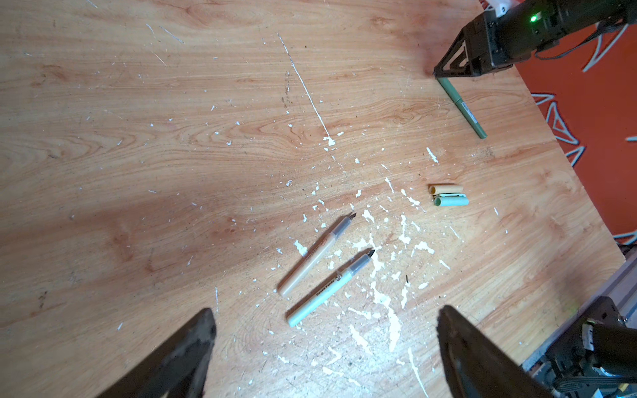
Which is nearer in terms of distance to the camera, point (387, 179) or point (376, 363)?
point (376, 363)

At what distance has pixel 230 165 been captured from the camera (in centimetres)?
25.6

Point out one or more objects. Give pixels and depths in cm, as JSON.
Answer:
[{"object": "slim pale mint green pen", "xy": [327, 289], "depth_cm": 24.1}, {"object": "beige pen", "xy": [315, 256], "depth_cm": 24.8}, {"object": "slim dark green pen", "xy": [463, 107], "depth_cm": 41.3}]

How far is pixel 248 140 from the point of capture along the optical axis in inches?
10.69

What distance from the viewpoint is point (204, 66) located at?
28.2cm

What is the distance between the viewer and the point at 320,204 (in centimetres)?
27.7

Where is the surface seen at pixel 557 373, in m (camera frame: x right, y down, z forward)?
(0.330, 0.241, 0.315)

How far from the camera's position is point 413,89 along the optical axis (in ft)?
1.294

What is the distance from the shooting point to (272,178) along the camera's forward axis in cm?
26.8

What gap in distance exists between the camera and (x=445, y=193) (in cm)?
33.7

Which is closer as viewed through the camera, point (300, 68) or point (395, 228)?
point (395, 228)

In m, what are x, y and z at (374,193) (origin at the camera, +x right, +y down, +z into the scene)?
(0.069, 0.003, 0.306)

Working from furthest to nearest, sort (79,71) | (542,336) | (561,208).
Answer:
1. (561,208)
2. (542,336)
3. (79,71)

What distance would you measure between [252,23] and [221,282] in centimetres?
32.8

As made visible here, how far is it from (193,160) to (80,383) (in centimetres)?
19.1

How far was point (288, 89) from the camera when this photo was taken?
0.312 m

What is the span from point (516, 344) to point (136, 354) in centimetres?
44.5

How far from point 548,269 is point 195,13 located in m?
0.648
